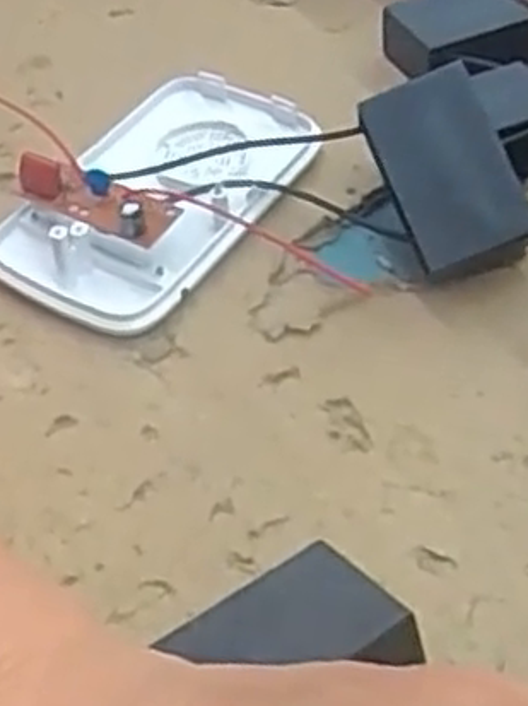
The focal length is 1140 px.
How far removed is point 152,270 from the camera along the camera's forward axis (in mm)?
291

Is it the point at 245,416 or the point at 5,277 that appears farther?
the point at 5,277

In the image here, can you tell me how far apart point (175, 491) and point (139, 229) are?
69 millimetres

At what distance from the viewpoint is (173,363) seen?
0.916 ft

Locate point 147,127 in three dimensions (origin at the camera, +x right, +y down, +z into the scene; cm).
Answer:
(-3.5, -6.9, 34.0)

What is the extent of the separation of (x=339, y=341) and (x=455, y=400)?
3.3 cm

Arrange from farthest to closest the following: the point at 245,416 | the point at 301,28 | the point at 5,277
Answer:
the point at 301,28 → the point at 5,277 → the point at 245,416

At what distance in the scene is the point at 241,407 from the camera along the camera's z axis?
0.270 metres

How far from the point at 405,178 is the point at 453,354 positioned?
0.147 ft

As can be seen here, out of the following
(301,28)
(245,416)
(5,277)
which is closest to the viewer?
(245,416)

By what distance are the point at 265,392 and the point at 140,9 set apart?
191mm

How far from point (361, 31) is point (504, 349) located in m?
0.148

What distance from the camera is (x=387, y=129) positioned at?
0.279m

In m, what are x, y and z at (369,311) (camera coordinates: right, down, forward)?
(0.026, -0.011, 0.286)

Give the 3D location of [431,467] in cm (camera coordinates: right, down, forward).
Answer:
(3.7, 2.5, 25.4)

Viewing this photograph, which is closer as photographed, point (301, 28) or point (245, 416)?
point (245, 416)

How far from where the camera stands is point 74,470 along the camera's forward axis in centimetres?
26.0

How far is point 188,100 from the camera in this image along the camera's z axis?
1.122 ft

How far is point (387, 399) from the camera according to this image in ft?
0.874

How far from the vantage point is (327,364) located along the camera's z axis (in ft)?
0.907

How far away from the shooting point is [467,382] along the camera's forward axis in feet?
0.878
